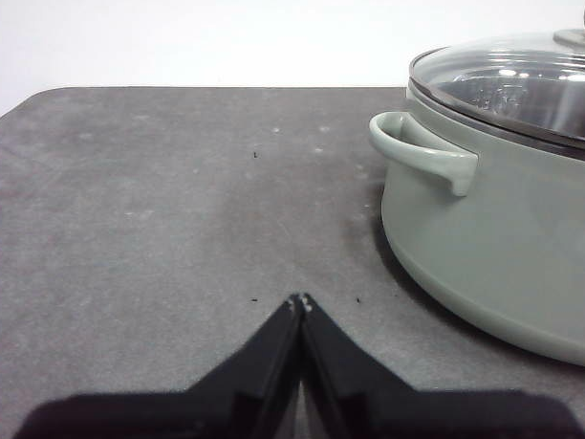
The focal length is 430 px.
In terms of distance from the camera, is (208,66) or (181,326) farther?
(208,66)

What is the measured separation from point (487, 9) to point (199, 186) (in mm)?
579

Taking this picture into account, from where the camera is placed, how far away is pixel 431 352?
0.266 meters

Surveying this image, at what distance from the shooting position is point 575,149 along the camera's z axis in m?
0.189

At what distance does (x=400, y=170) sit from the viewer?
28.5 cm

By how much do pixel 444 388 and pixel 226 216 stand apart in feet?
0.759

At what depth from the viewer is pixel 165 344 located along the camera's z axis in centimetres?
27.1

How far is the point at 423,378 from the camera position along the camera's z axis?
250 millimetres

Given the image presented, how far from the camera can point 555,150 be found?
194 millimetres

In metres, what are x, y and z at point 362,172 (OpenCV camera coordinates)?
(0.077, -0.051, 0.474)

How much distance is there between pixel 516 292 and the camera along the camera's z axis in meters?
0.230

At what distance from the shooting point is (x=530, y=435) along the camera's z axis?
0.052 metres

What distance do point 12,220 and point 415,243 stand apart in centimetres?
34.0

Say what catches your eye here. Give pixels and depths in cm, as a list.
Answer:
- steamer (503, 230): 22.2 cm

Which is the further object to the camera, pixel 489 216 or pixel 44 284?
pixel 44 284

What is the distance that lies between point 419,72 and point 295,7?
0.479 m

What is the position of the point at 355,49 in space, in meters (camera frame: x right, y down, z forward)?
(0.106, -0.287, 0.733)
